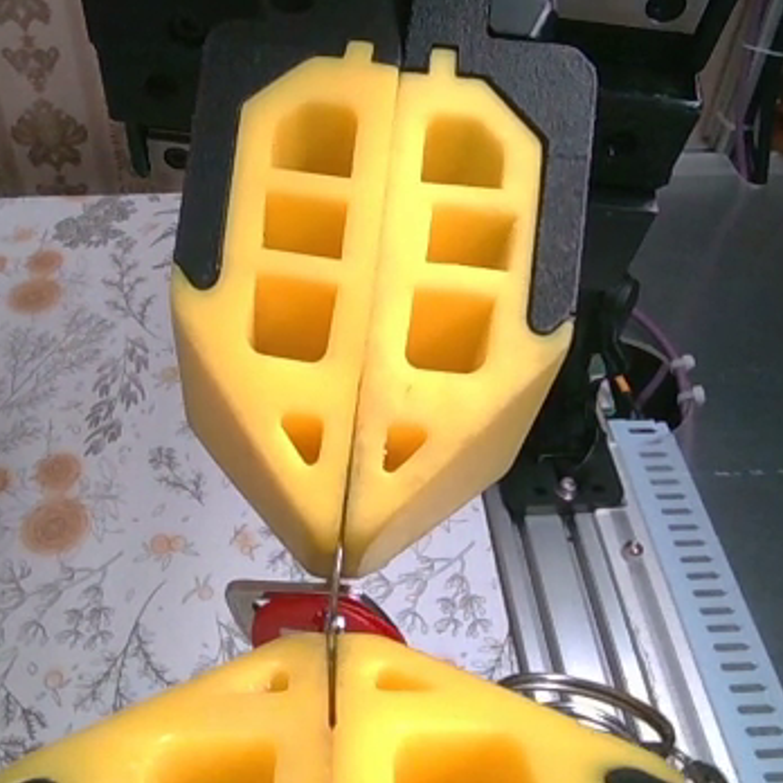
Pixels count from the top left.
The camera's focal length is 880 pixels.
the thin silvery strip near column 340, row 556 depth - 4 in.
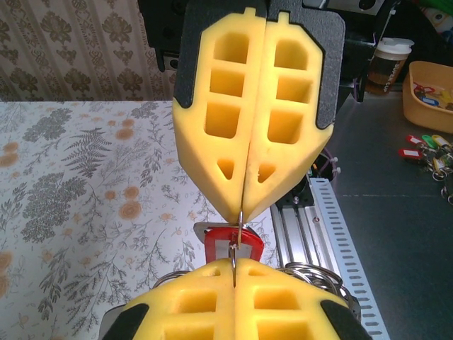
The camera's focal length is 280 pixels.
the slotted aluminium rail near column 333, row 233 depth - 19 in.
